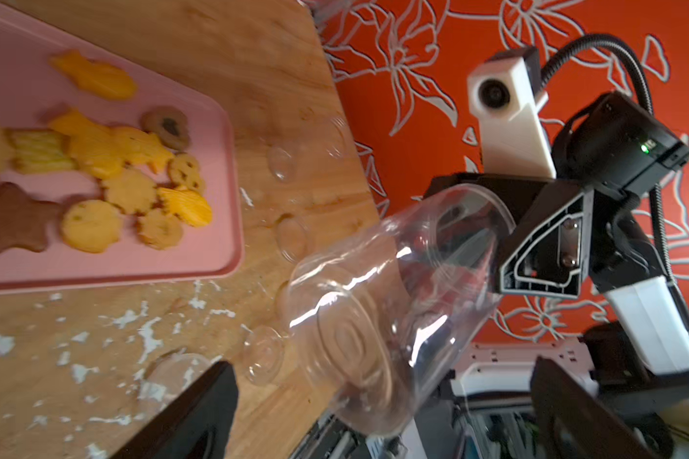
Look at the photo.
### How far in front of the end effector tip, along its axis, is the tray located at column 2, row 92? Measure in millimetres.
That'd be 205 mm.

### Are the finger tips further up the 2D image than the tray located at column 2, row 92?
No.

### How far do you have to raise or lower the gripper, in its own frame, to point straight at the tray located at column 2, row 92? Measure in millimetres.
Move 36 mm up.

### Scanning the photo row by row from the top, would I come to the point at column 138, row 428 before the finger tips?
No.

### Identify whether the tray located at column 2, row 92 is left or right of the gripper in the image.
Left for the tray located at column 2, row 92.

